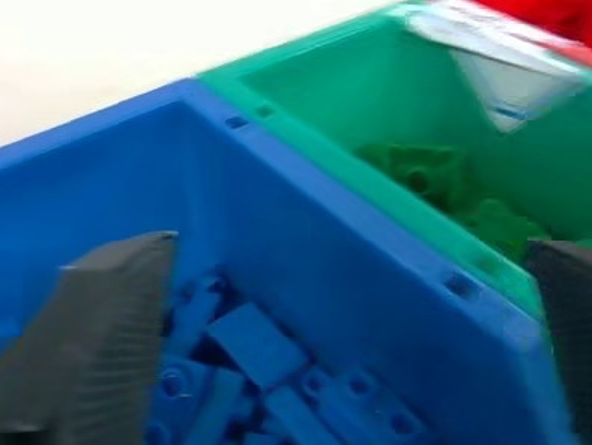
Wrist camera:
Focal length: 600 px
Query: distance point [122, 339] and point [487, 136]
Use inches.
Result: Approx. 8.6 inches
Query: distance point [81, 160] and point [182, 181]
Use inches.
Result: Approx. 1.5 inches
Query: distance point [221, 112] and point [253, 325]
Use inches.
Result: Approx. 2.8 inches
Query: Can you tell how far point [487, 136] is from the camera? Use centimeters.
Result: Approx. 25.8 centimeters
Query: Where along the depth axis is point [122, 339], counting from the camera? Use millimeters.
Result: Approx. 74 millimeters
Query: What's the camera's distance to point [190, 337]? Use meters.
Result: Approx. 0.199 meters
